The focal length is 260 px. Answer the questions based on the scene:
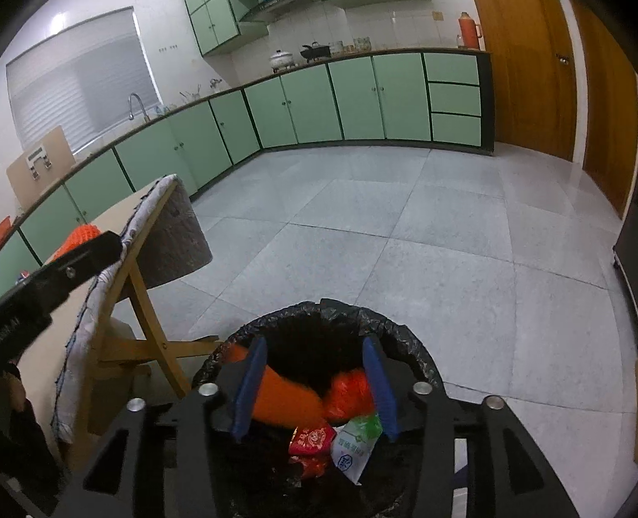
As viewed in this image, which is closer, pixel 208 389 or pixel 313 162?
pixel 208 389

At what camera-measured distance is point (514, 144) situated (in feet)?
5.24

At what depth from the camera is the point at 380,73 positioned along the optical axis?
142.1 cm

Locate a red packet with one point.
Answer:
(311,440)

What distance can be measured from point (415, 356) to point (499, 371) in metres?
0.41

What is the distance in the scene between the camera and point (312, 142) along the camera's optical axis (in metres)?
2.12

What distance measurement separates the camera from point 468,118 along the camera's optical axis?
132.8 centimetres

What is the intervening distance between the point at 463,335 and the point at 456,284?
0.604ft

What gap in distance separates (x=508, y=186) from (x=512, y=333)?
3.156ft

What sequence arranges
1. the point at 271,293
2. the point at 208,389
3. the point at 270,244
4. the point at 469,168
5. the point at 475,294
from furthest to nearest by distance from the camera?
the point at 469,168 > the point at 270,244 > the point at 271,293 > the point at 475,294 > the point at 208,389

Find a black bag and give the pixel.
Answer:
(413,345)

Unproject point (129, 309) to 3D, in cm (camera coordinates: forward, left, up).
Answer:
(97.9, 93.3, -23.3)

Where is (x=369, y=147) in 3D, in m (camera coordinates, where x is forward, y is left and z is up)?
(1.823, -0.394, 0.869)

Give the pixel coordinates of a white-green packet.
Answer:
[354,445]

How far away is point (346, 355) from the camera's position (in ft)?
1.10

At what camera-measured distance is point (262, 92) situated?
6.370 feet

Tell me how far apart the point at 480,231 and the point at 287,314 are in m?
0.87

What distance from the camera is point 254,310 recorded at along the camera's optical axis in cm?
80.8

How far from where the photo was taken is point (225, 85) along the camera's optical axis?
7.513 feet

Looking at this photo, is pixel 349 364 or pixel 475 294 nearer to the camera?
pixel 349 364
